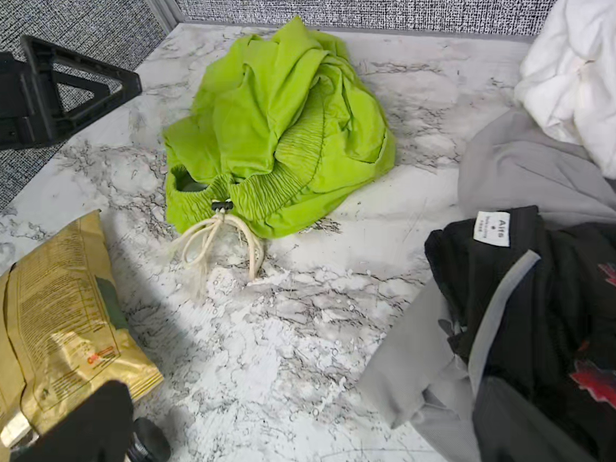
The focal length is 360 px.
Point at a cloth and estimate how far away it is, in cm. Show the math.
Pixel: (284, 138)
Edges: (166, 195), (360, 81)
Size in the image = √((360 − 166)² + (195 − 81)²) = 225 px
True size ≈ 25.0 cm
Distance from the camera = focal length × true size ÷ size in the image = 360 × 25.0 ÷ 225 = 40.0 cm
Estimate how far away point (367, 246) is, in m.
0.373
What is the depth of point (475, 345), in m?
0.224
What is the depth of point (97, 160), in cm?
59.0
